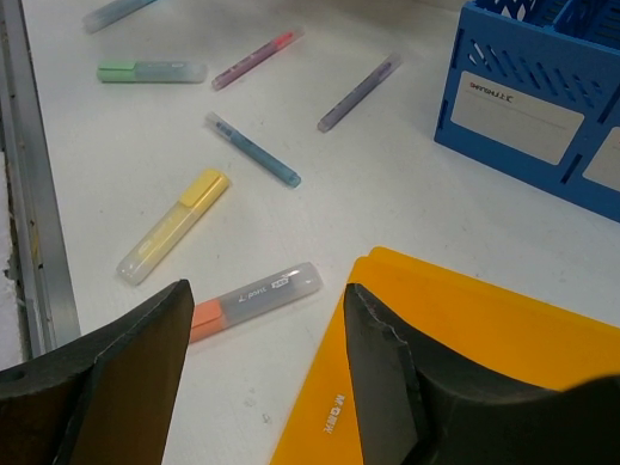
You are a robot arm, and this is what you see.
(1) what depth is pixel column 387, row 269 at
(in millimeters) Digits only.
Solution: 350
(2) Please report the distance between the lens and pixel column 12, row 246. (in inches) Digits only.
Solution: 15.2
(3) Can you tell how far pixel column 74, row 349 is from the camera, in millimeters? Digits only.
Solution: 89
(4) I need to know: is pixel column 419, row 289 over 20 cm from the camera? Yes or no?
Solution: yes
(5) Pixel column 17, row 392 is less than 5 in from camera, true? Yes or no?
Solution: yes
